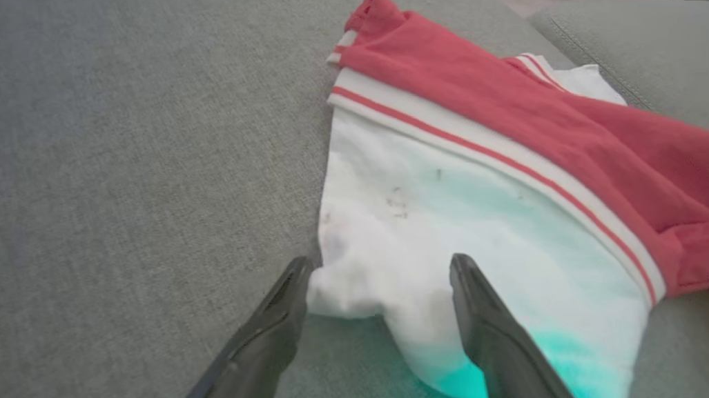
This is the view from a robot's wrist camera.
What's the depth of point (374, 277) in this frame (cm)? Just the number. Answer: 10.3
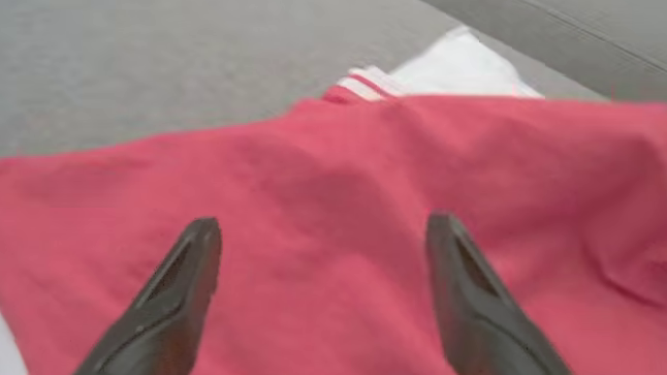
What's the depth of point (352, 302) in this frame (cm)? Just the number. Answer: 17.0
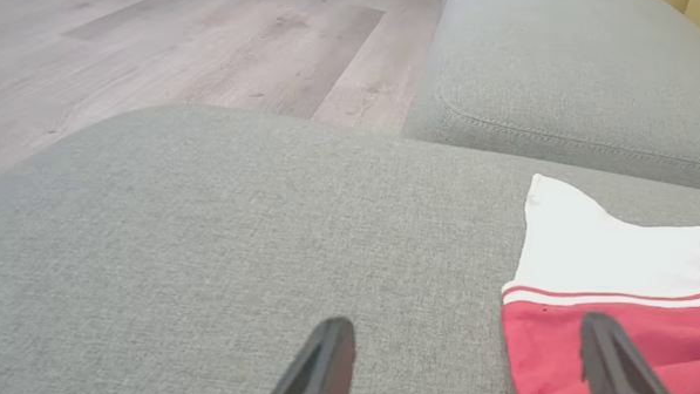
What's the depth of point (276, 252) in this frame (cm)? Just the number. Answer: 29.7
